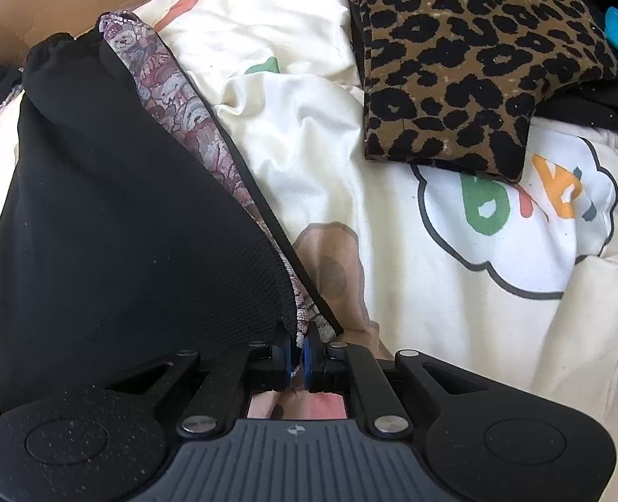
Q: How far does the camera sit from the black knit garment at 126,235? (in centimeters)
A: About 18.1 cm
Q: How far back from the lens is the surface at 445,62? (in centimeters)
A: About 16.4 cm
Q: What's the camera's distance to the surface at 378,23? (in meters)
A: About 0.177 m
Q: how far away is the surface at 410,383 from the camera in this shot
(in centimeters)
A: About 7.5 cm
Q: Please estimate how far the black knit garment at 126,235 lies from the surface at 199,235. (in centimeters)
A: About 5.7 cm
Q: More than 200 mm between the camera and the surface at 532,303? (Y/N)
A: N
